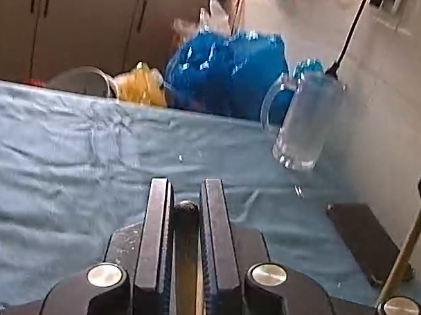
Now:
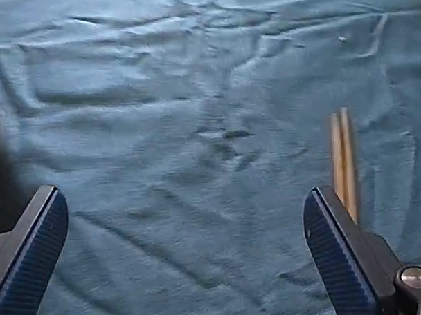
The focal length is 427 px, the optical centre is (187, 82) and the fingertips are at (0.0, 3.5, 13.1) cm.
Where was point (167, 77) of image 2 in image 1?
[76, 215]
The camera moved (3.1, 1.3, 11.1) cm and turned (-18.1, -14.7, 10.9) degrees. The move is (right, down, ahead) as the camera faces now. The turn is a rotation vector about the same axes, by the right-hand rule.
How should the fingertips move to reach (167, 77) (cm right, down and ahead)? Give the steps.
In image 1: (76, 215)
Lens distortion: too large to triangulate
Estimated depth ≈ 38.1 cm
Right of the camera = (x - centre x) × depth / focal length = (167 - 187) × 38.1 / 427 = -1.8 cm
Down from the camera = (y - centre y) × depth / focal length = (77 - 82) × 38.1 / 427 = -0.4 cm
From the fingertips = (right, down, depth) - fingertips = (-1.8, -0.4, 38.1) - (0.0, 3.5, 13.1) = (-1.8, -3.9, 25.0) cm
Is that point where the fingertips would close? no
